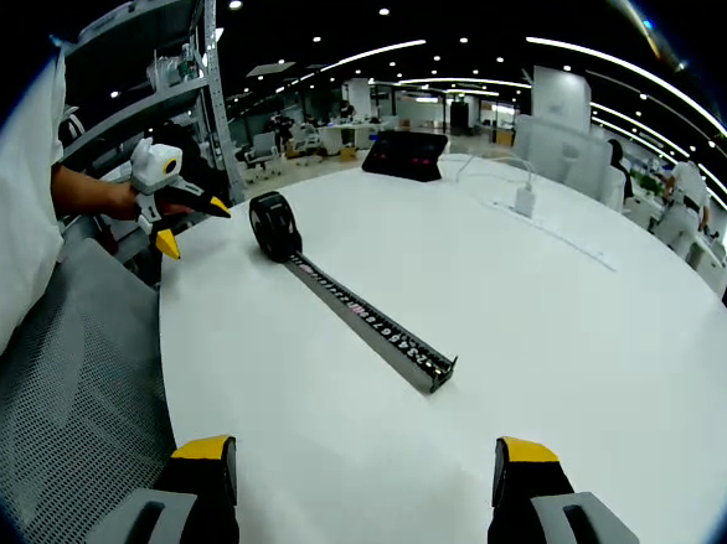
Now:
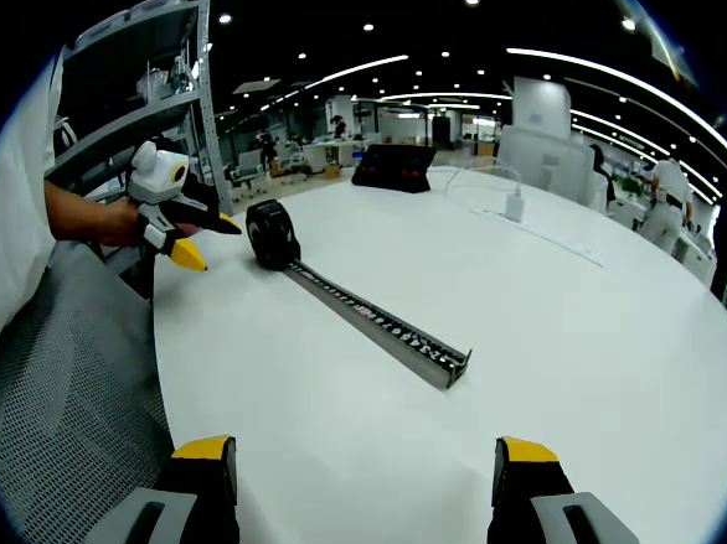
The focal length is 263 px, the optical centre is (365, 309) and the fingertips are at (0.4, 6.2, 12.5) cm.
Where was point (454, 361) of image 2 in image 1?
[439, 368]
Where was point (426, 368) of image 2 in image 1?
[412, 372]
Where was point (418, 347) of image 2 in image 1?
[406, 350]
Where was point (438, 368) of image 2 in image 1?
[423, 373]
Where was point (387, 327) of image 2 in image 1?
[378, 327]
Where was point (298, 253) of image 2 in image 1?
[299, 245]
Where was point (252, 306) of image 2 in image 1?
[252, 298]
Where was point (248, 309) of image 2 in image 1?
[248, 300]
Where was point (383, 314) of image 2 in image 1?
[376, 312]
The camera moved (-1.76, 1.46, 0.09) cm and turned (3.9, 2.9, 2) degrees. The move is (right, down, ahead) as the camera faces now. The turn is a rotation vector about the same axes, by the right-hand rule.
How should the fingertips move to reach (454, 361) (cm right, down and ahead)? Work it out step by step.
In image 1: (439, 368)
Lens distortion: small
Without the rotation = (439, 368) rotated by (-3.9, -2.9, -2) degrees = (428, 384)
Shift in x = 428 - 454 = -26 px
Pixels from centre = 428 - 365 = 63 px
Depth = (focal length * move right - pixels from centre * move ahead) / shift = (263 * (-1.76) - 63 * 0.09) / (-26) = (-462.88 - 5.67) / (-26) = -468.55 / (-26) = 18.0 cm
Right of the camera ~ 6.5 cm
Down from the camera ~ 3.8 cm
From the fingertips = (right, down, depth) - fingertips = (6.5, 3.8, 18.0) - (0.4, 6.2, 12.5) = (6.1, -2.4, 5.5) cm
Between the fingers? no
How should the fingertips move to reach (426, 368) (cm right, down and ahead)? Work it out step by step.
In image 1: (412, 372)
Lens distortion: small
Without the rotation = (412, 372) rotated by (-3.9, -2.9, -2) degrees = (402, 389)
Shift in x = 402 - 426 = -24 px
Pixels from centre = 402 - 365 = 37 px
Depth = (focal length * move right - pixels from centre * move ahead) / shift = (263 * (-1.76) - 37 * 0.09) / (-24) = (-462.88 - 3.33) / (-24) = -466.21 / (-24) = 19.4 cm
Right of the camera ~ 4.6 cm
Down from the camera ~ 4.5 cm
From the fingertips = (right, down, depth) - fingertips = (4.6, 4.5, 19.4) - (0.4, 6.2, 12.5) = (4.2, -1.7, 6.9) cm
Between the fingers? no
